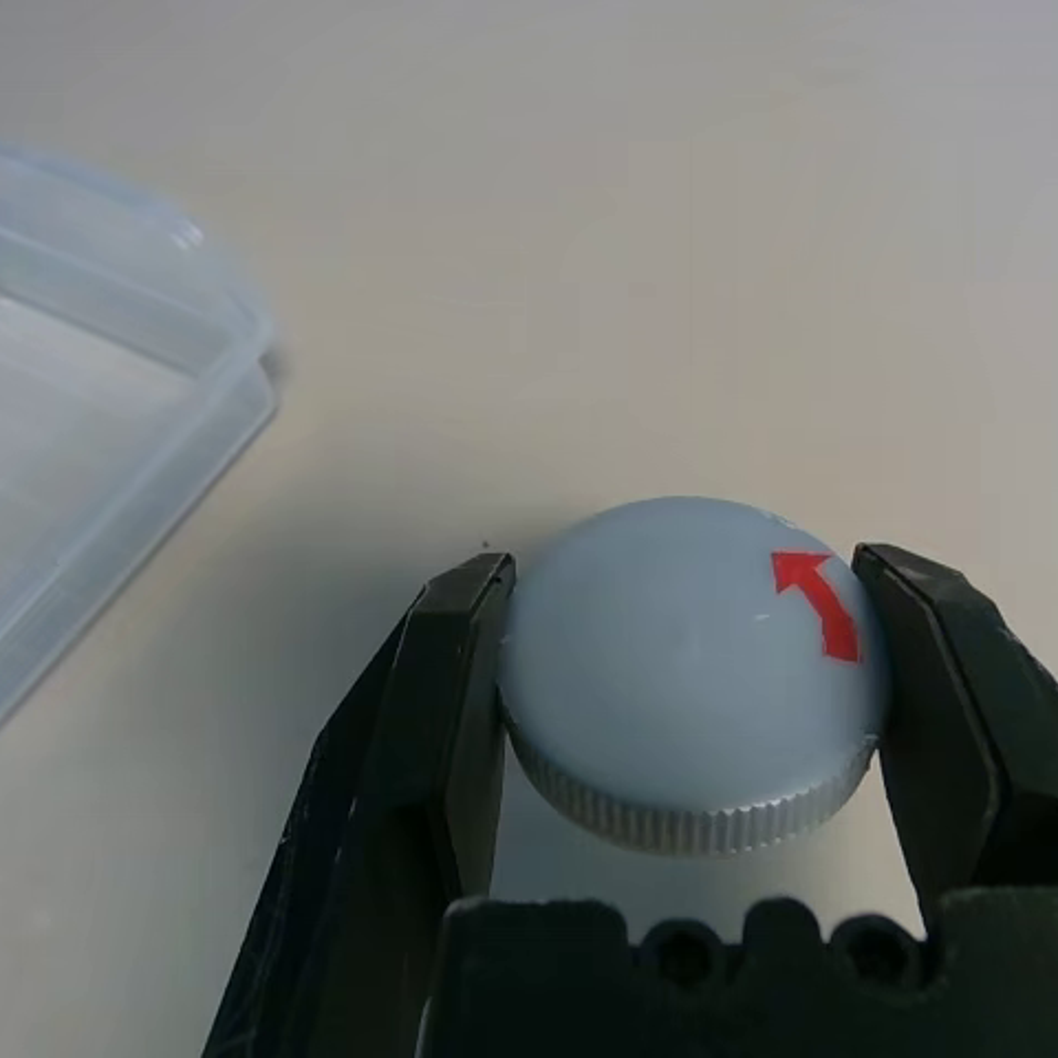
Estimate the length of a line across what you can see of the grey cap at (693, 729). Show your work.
Real size ≈ 4.7 cm
Opposite edges: (693, 499), (693, 858)
Apparent size = 858 - 499 = 359 px
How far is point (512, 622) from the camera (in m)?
0.111
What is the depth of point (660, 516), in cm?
12.0
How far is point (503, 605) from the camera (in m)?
0.113
